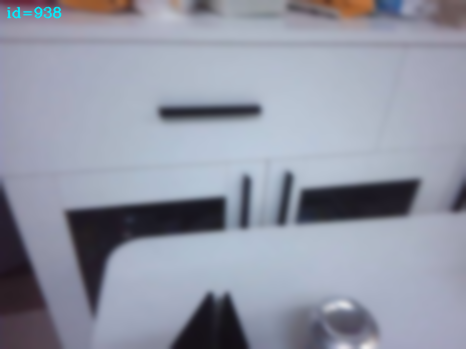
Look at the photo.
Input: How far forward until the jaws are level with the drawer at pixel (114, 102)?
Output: around 39.7 cm
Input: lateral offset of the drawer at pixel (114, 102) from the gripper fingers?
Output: 18.3 cm to the left
